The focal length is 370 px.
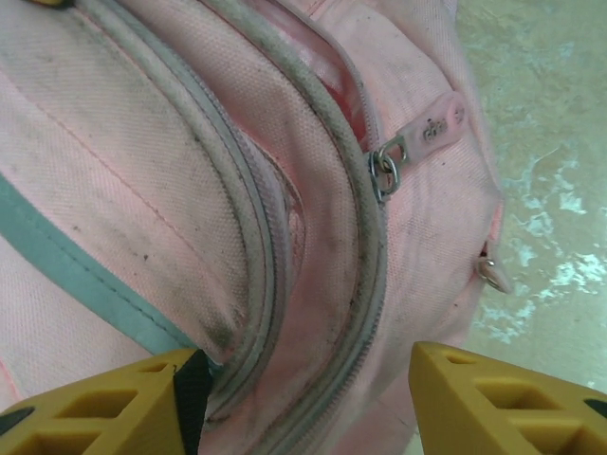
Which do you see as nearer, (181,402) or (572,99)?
(181,402)

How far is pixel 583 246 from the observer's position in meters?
0.170

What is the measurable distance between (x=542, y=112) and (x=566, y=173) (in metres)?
0.036

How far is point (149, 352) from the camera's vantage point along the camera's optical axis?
0.280 ft

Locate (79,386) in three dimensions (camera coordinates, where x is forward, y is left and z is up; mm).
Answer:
(71, 43, -31)

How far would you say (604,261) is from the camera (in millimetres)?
165

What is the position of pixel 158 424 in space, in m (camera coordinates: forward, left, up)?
(0.066, 0.025, -0.036)

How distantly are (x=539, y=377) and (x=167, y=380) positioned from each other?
0.072m

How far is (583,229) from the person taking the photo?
171 mm

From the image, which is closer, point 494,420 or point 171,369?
point 494,420

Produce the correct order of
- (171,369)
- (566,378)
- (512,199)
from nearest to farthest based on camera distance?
1. (171,369)
2. (566,378)
3. (512,199)

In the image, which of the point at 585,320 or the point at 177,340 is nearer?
the point at 177,340

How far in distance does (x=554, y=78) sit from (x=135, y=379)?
0.236 meters

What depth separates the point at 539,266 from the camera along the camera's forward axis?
174 millimetres

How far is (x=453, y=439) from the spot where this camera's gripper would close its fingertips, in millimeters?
39

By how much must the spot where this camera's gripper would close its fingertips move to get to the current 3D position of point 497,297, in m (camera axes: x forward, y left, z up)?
(0.083, -0.094, 0.000)

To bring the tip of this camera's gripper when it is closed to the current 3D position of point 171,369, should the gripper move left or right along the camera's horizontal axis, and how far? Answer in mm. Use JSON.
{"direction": "left", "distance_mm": 28}

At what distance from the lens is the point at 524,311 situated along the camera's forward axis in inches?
6.73

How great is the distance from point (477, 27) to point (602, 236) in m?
0.138

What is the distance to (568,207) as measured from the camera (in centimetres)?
17.6

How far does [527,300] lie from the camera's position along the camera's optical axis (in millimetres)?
172

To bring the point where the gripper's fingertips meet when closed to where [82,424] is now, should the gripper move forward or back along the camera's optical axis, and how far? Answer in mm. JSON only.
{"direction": "back", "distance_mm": 34}

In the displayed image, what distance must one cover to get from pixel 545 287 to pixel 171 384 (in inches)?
6.73

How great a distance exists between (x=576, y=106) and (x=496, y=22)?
0.071 meters

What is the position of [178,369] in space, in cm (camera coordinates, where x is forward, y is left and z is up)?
(7.8, 2.6, -3.1)

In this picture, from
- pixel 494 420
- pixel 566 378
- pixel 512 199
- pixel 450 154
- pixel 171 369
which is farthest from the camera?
pixel 512 199

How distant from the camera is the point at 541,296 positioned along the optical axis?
0.170 meters
